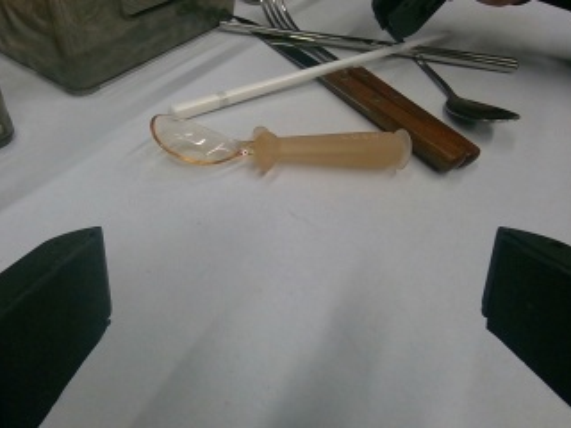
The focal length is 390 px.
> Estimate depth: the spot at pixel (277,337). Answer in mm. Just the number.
135
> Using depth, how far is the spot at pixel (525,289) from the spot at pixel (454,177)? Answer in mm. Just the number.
151
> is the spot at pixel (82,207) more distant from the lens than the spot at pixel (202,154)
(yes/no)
no
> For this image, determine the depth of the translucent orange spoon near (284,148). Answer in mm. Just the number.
191
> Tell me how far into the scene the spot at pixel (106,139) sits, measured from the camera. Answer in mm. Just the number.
182
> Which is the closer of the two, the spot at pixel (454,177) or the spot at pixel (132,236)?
spot at pixel (132,236)
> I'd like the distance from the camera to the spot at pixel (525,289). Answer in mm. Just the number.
76
